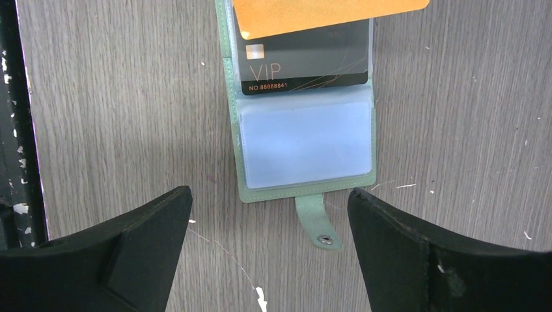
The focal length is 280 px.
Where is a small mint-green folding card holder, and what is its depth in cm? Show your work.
Position in the image: (303, 130)
Edges: (231, 126), (375, 122)
Apparent size = sqrt((375 - 231)^2 + (126 - 122)^2) = 144 px
Actual size: about 10.4 cm
Depth = focal length * actual size / apparent size = 280 * 10.4 / 144 = 20.2 cm
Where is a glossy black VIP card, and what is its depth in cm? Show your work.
Position in the image: (311, 58)
Edges: (237, 53), (368, 55)
Apparent size = sqrt((368 - 237)^2 + (55 - 53)^2) = 131 px
Actual size: about 8.5 cm
Depth = focal length * actual size / apparent size = 280 * 8.5 / 131 = 18.2 cm
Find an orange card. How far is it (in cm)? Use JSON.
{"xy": [269, 17], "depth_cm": 13.0}
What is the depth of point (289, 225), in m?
0.218
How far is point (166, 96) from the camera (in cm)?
18.6
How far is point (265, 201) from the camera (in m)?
0.211
